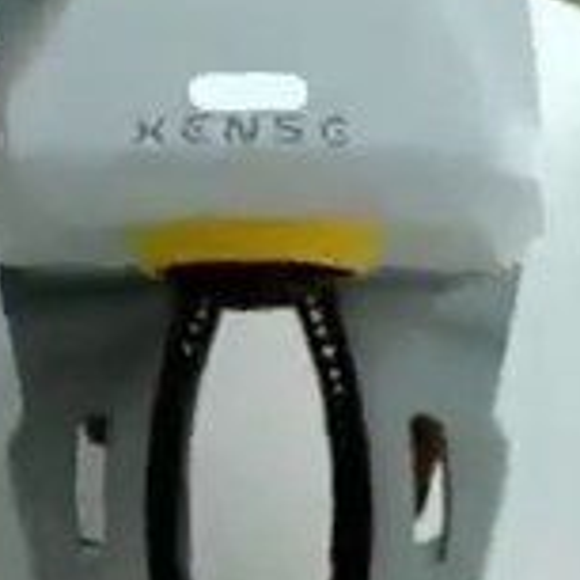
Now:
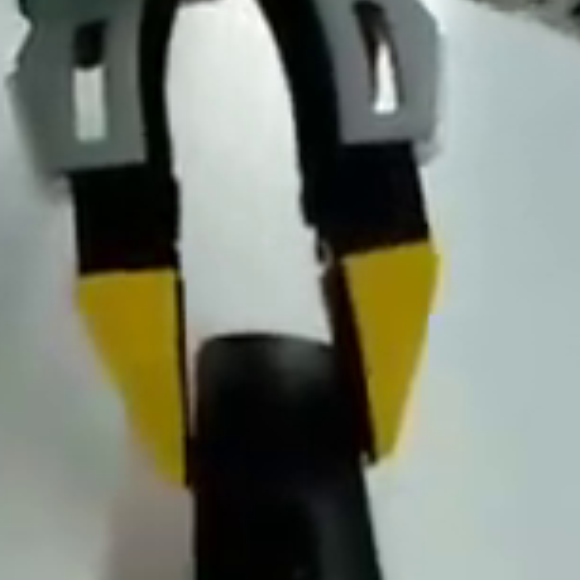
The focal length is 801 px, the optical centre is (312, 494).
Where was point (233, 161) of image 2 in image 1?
[546, 355]
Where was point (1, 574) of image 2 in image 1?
out of view
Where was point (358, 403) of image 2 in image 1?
moved
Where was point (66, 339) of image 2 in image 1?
out of view
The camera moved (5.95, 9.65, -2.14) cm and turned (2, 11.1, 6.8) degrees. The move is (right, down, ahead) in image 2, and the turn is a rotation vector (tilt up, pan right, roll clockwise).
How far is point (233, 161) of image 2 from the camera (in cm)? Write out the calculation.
In image 1: (546, 355)
Lens distortion: too large to triangulate
Depth ≈ 32.8 cm
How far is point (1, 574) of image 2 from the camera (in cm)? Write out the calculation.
In image 1: out of view, so can't triangulate
Depth ≈ 18.7 cm
